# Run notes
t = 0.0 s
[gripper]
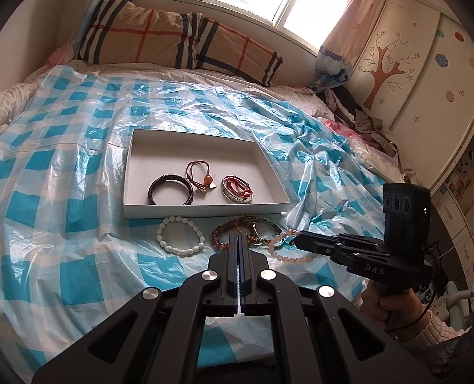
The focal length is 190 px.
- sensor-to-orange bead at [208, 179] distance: 0.34 m
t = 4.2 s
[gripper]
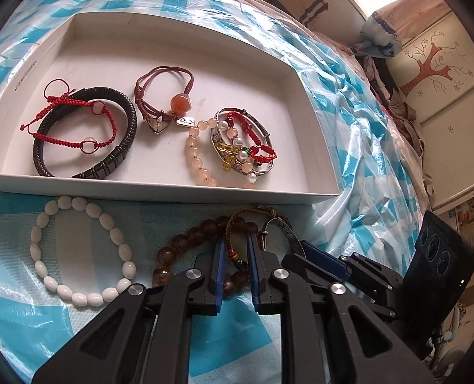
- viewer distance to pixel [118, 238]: 0.09 m
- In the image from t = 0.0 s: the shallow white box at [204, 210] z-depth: 0.28 m
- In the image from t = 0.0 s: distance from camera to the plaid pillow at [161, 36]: 0.62 m
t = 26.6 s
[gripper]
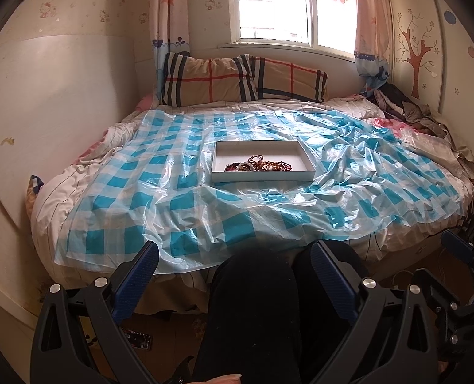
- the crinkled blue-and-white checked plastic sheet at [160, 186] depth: 0.48 m
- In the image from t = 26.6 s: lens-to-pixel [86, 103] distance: 0.66 m
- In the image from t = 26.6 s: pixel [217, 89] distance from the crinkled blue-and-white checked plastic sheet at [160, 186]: 0.89 m
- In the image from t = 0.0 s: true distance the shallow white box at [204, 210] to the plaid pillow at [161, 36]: 0.90 m
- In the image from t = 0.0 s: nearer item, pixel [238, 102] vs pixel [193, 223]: pixel [193, 223]
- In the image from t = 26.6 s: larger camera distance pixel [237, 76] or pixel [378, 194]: pixel [237, 76]
